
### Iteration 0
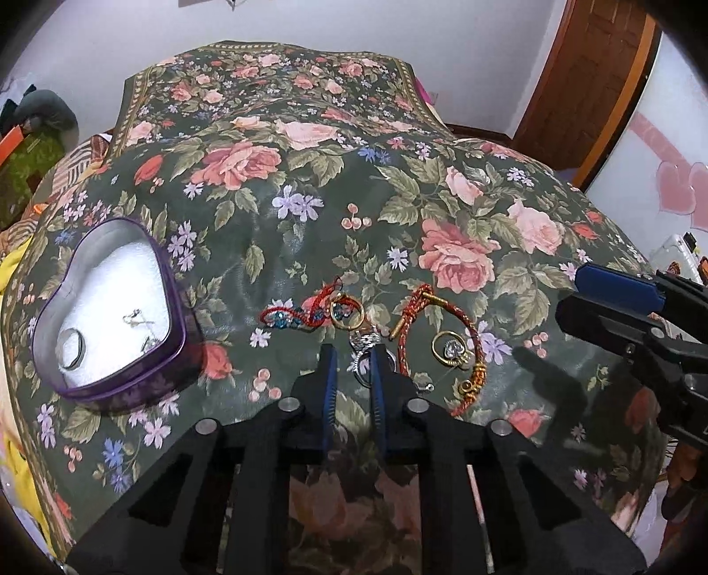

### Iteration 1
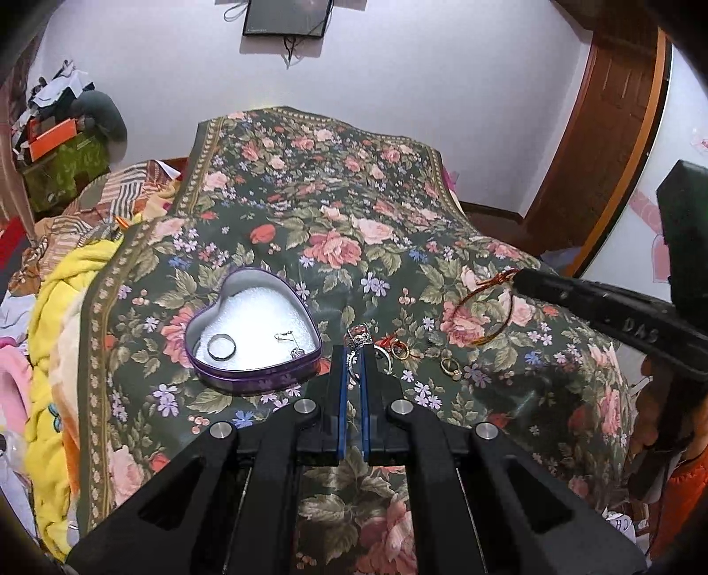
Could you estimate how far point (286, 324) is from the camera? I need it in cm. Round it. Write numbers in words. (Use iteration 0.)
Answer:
thirteen centimetres
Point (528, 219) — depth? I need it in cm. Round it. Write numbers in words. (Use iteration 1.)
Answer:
one hundred eighty-eight centimetres
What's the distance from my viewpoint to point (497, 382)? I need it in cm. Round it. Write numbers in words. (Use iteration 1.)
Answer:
twenty-one centimetres
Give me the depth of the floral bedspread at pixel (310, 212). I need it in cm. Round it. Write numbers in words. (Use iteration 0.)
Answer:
fifteen centimetres
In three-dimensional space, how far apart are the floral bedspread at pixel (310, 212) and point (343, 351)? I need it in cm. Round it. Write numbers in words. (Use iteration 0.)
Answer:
eight centimetres
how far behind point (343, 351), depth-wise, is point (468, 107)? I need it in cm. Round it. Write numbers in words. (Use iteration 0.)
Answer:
one hundred thirty-six centimetres
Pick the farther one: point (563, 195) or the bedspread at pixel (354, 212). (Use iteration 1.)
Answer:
point (563, 195)
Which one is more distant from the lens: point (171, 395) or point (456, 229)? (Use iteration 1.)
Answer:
point (456, 229)
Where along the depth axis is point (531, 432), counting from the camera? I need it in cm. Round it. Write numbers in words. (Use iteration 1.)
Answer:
seventeen centimetres
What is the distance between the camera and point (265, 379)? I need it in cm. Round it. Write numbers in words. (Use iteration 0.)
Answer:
eleven centimetres
